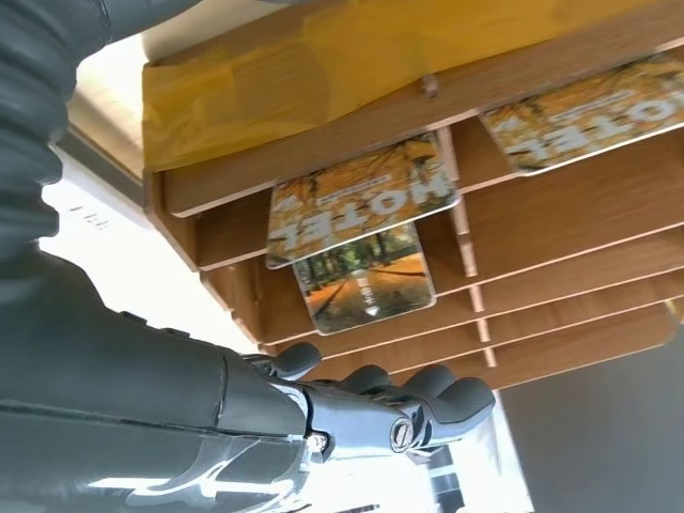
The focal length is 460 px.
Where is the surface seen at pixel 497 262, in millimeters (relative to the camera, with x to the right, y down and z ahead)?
(66, 2, 192)

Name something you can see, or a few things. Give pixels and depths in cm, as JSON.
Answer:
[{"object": "rack", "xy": [583, 213], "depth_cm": 18.8}]

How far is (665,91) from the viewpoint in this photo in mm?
120

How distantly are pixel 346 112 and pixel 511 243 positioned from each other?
9.1 centimetres

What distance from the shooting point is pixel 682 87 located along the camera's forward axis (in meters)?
0.12

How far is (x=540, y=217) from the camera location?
0.632 feet

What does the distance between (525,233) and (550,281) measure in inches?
1.19

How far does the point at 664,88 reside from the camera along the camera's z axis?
12.1cm

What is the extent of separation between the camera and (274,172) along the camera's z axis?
0.15 meters

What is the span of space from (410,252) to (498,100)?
7.5 cm

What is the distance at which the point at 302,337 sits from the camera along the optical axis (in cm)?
22.5

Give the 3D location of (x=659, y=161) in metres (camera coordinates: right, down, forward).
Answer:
(0.134, -0.040, 0.185)

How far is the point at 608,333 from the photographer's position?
0.23 metres

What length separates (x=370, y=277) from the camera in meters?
0.20
